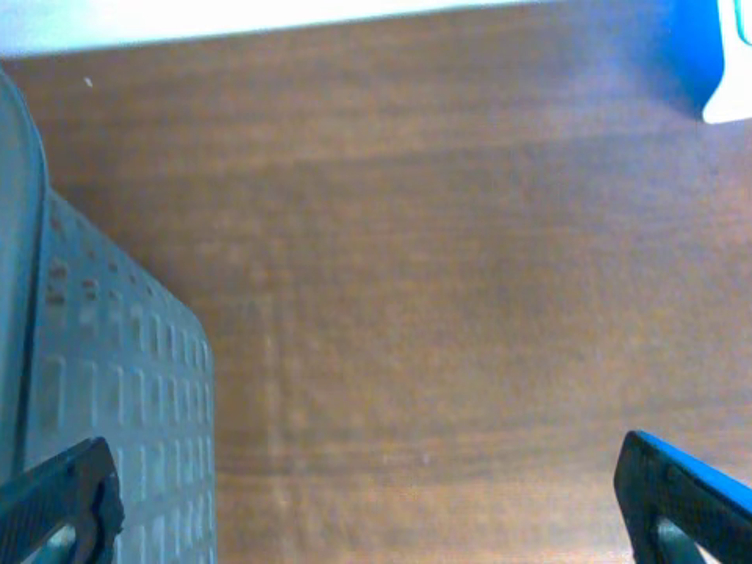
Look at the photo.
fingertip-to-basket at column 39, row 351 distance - 114mm
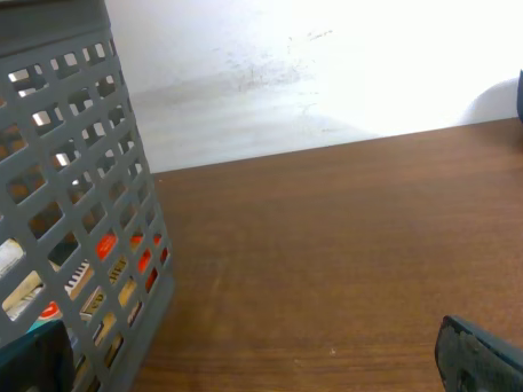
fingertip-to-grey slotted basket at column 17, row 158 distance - 169mm
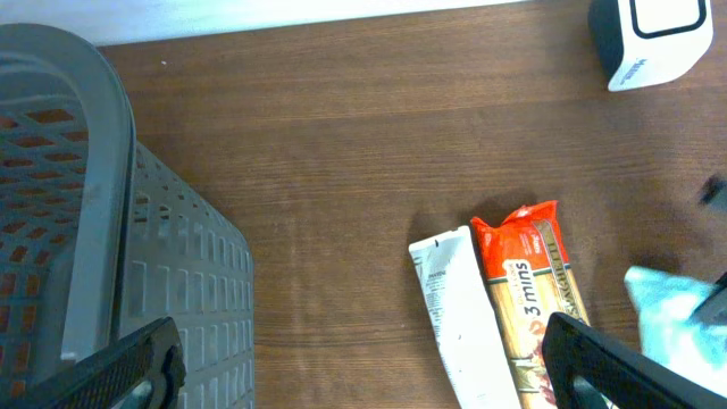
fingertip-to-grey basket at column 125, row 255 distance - 111mm
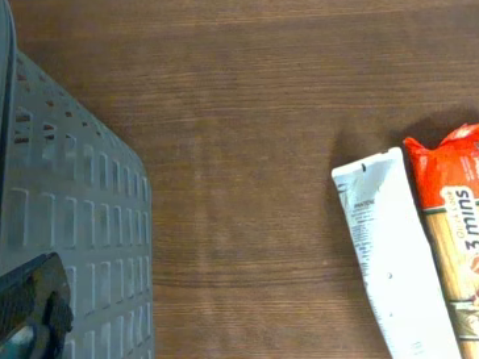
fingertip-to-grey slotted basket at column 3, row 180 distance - 111mm
